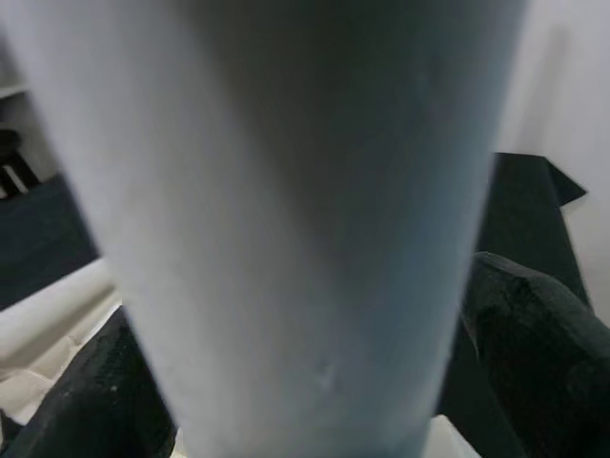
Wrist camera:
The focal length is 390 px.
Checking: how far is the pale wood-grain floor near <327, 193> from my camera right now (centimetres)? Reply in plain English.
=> The camera can't see the pale wood-grain floor from here.
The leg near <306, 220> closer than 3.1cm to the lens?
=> no
